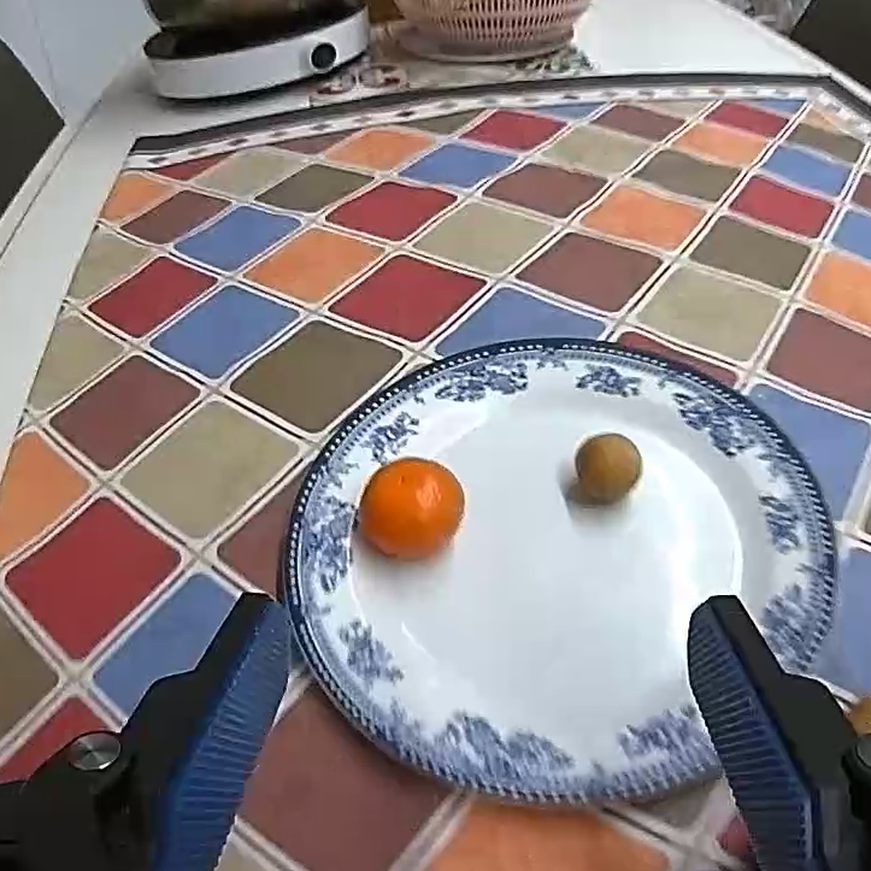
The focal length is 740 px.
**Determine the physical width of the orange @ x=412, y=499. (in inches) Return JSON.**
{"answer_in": 1.5}

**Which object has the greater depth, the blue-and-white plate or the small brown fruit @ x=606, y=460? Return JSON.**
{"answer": "small brown fruit"}

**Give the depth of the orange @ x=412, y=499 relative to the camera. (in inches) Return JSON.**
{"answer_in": 10.7}

